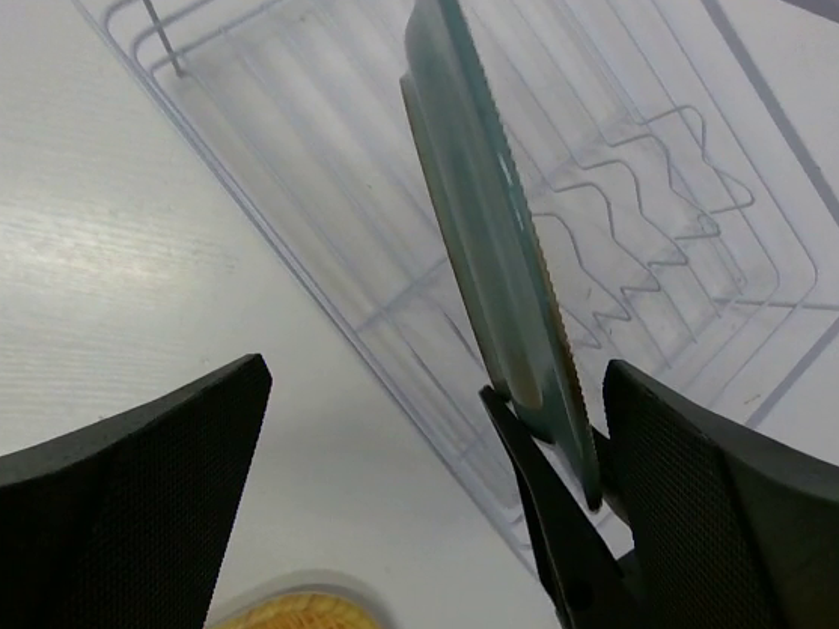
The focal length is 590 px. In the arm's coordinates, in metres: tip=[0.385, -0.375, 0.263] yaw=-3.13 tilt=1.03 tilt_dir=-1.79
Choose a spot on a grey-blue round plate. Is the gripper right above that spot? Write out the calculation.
Grey-blue round plate: pixel (552, 395)
Where the gripper would land: (317, 362)
Offset right in the picture ~ 0.029 m
Offset up in the picture ~ -0.006 m
Picture right, in the arm's axes = (cos(yaw), sin(yaw)) = (cos(-3.13), sin(-3.13)) = (-1.000, -0.012)
Picture up, in the arm's axes = (-sin(yaw), cos(yaw)) = (0.012, -1.000)
Move = offset right * picture right + offset up * picture up = 0.029 * (-1.000, -0.012) + (-0.006) * (0.012, -1.000) = (-0.029, 0.006) m
Goal = tip + move = (0.385, -0.375) + (-0.029, 0.006) = (0.356, -0.369) m
Length of the move = sqrt((-0.029)**2 + 0.006**2) = 0.030 m
Lined up (within 0.02 m)? 0.030 >= 0.02, so no
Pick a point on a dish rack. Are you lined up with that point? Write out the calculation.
Dish rack: pixel (708, 259)
Where the gripper would land: (317, 362)
Offset right in the picture ~ 0.304 m
Offset up in the picture ~ 0.085 m
Picture right, in the arm's axes = (cos(yaw), sin(yaw)) = (cos(-3.13), sin(-3.13)) = (-1.000, -0.012)
Picture up, in the arm's axes = (-sin(yaw), cos(yaw)) = (0.012, -1.000)
Move = offset right * picture right + offset up * picture up = 0.304 * (-1.000, -0.012) + 0.085 * (0.012, -1.000) = (-0.303, -0.089) m
Goal = tip + move = (0.385, -0.375) + (-0.303, -0.089) = (0.082, -0.464) m
Length of the move = sqrt((-0.303)**2 + (-0.089)**2) = 0.316 m
Lined up (within 0.02 m)? 0.316 >= 0.02, so no
